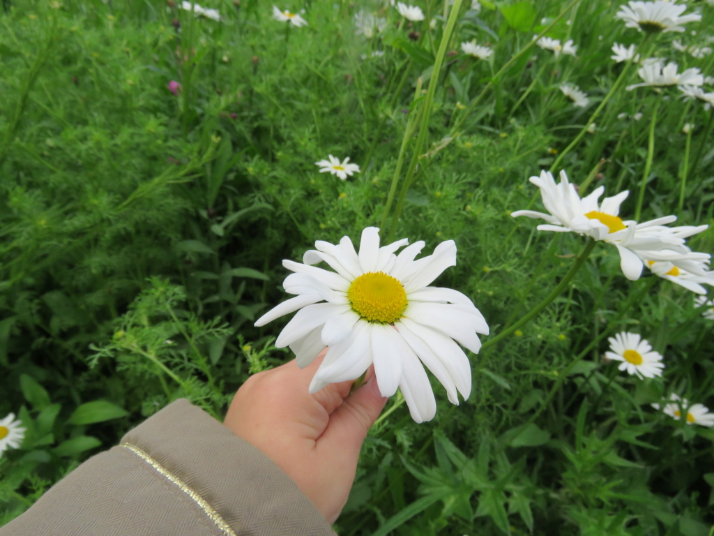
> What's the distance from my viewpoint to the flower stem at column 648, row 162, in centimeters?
35.8 cm
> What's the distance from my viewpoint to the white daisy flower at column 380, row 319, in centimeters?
17.4 cm
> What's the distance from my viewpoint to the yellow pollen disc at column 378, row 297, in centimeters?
17.4 cm
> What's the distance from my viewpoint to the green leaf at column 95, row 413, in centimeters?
30.7 cm
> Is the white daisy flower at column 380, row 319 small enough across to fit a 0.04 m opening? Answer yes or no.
no
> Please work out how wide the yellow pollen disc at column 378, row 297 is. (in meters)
0.020 m
